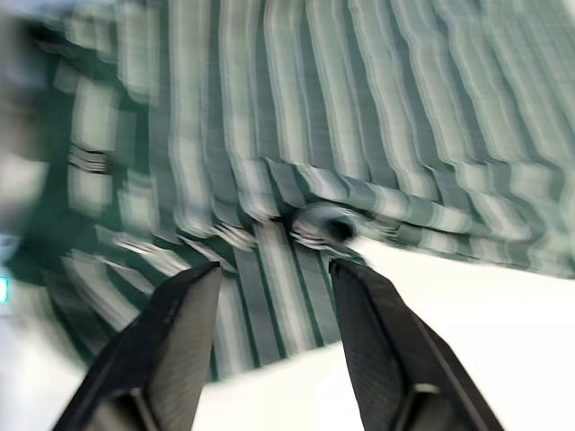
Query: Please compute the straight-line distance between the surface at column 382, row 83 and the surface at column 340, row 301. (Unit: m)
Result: 0.185 meters or so.
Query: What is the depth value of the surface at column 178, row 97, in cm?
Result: Approximately 19.1 centimeters.
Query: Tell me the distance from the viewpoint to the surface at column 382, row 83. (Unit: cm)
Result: Estimated at 20.6 centimeters.
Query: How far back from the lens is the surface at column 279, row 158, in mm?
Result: The depth is 185 millimeters.
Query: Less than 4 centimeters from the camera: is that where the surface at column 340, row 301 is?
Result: no
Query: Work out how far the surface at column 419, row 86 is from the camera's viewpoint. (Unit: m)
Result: About 0.208 meters.
